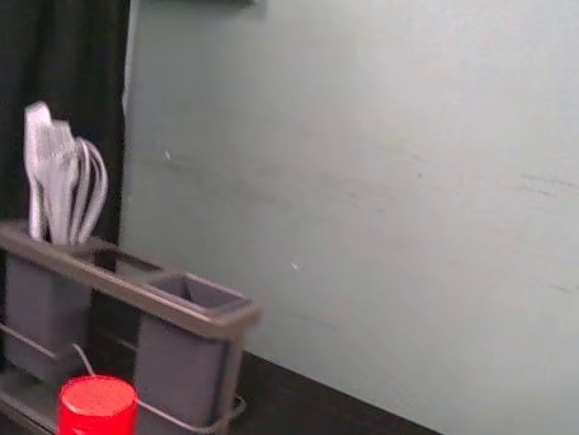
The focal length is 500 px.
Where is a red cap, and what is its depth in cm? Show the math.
Position in the image: (98, 403)
Endpoints: (58, 417), (133, 421)
Apparent size = sqrt((133 - 58)^2 + (421 - 417)^2) = 75 px
True size: about 2.7 cm
Distance = focal length * true size / apparent size = 500 * 2.7 / 75 = 18.0 cm
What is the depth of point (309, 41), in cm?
82.5
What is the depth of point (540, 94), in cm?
69.4
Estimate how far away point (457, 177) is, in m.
0.763
